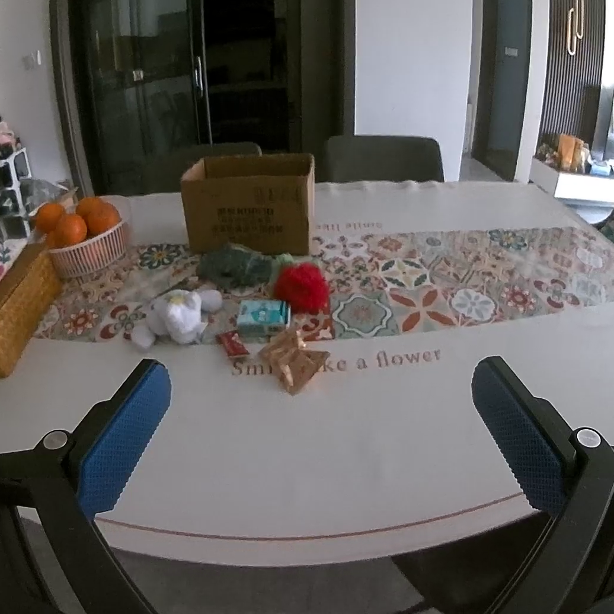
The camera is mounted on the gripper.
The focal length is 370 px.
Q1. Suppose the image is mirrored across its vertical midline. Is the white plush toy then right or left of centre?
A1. right

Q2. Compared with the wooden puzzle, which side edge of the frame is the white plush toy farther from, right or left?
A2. right

